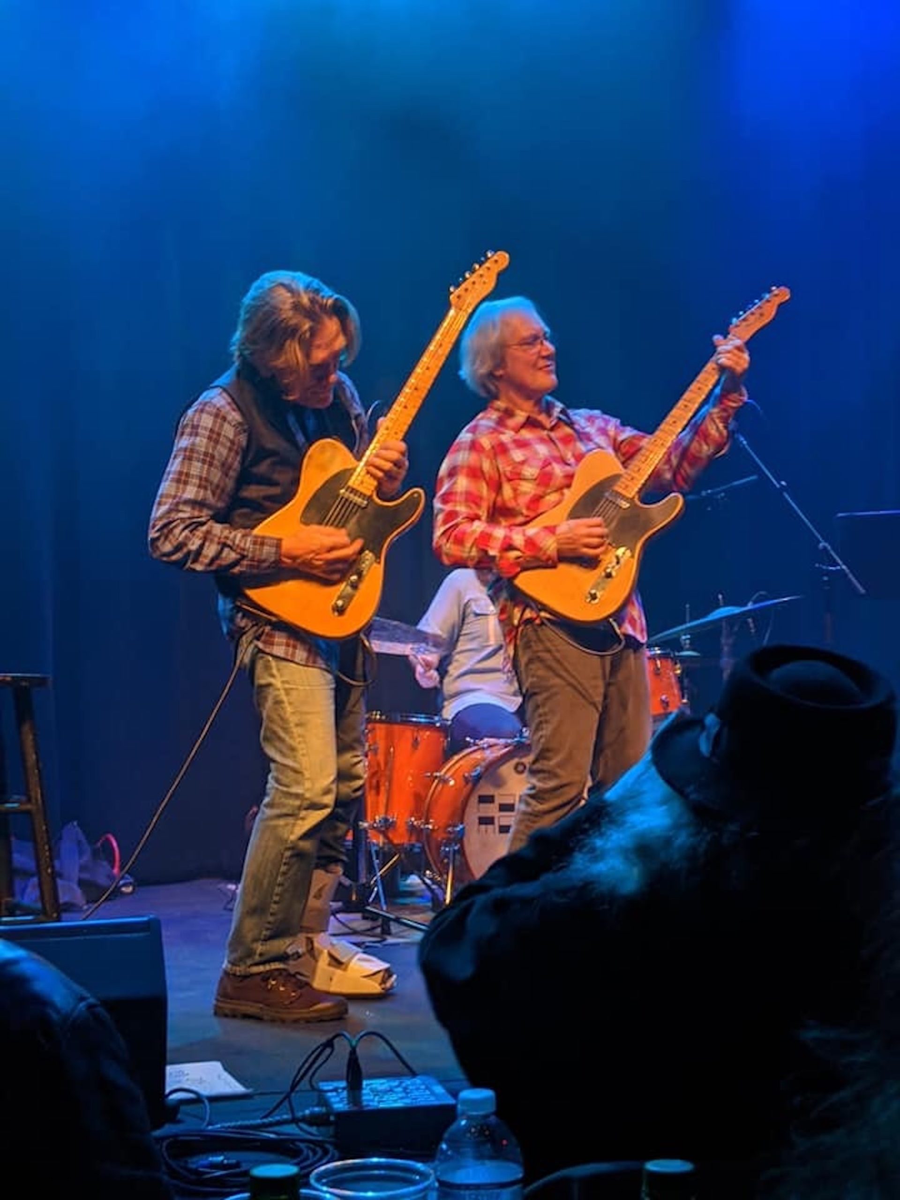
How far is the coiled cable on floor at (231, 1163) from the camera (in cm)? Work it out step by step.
Edge pixels: (161, 1156), (335, 1156)
Physical size: about 25.0 cm
Size in pixels = 335 - 161 = 174 px
Focal length: about 1450 px
Depth = focal length * physical size / size in pixels = 1450 * 25.0 / 174 = 208.3 cm
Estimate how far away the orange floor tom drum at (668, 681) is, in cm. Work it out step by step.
Edge pixels: (656, 649), (662, 722)
Physical size: about 24.9 cm
Size in pixels = sqrt((662 - 656)^2 + (722 - 649)^2) = 73 px
Depth = focal length * physical size / size in pixels = 1450 * 24.9 / 73 = 494.6 cm
